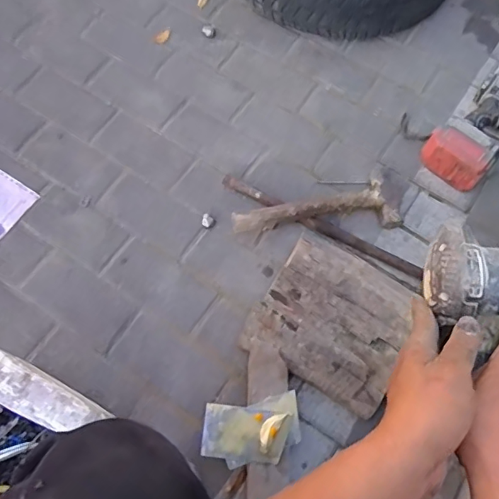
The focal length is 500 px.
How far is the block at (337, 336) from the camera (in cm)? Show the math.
Endpoints: (251, 310), (386, 390)
Actual size ~ 26.2 cm
Size in pixels = sqrt((386 - 251)**2 + (390 - 310)**2) = 157 px
Distance = focal length * actual size / size in pixels = 500 * 26.2 / 157 = 83.4 cm
